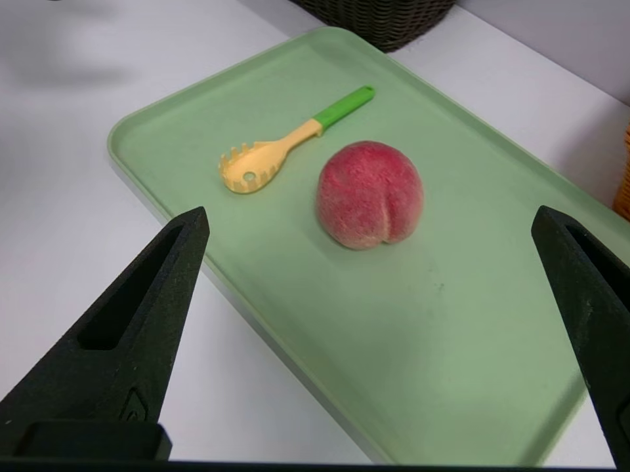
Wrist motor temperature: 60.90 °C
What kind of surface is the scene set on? The scene is set on a plain white surface, with a green tray resting on it.
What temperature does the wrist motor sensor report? 60.90 °C
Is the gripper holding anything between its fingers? No, it's empty.
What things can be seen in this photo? A peach, a toy-like pasta spoon, a tray, parts of woven baskets, and gripper fingers.
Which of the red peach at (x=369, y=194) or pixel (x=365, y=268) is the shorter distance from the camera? the red peach at (x=369, y=194)
